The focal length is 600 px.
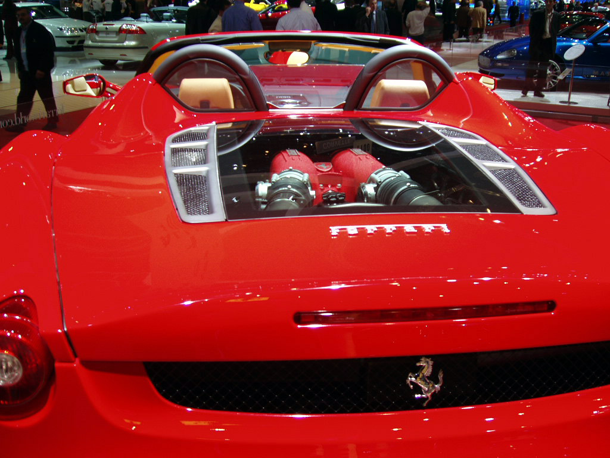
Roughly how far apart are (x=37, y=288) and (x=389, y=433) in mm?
686

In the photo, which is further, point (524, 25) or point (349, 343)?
point (524, 25)

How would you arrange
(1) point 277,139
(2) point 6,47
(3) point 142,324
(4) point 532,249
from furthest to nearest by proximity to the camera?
1. (2) point 6,47
2. (1) point 277,139
3. (4) point 532,249
4. (3) point 142,324

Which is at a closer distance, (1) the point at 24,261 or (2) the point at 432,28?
(1) the point at 24,261

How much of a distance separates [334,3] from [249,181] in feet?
28.6

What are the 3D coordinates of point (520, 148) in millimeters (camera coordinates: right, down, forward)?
(733, -274, 2027)

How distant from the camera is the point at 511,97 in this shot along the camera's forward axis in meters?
7.95

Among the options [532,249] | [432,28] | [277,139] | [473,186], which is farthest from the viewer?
[432,28]

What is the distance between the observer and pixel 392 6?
10.8 metres

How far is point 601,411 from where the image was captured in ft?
3.60

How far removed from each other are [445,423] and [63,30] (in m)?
12.6

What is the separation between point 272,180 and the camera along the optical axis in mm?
1843

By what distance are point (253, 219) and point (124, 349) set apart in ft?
1.44

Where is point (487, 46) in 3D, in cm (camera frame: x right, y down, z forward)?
(334, -333, 1092)

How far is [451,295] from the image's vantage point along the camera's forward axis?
102 centimetres

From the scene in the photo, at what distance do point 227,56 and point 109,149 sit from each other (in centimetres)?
91

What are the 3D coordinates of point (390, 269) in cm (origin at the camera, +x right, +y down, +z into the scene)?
(15, 7, 107)

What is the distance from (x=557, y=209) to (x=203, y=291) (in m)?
0.91

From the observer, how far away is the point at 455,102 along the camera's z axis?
2.58 m

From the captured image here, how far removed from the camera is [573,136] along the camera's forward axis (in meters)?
2.29

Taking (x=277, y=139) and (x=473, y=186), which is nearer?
(x=473, y=186)

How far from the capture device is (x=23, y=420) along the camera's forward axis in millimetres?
1058

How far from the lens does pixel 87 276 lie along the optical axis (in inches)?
43.8
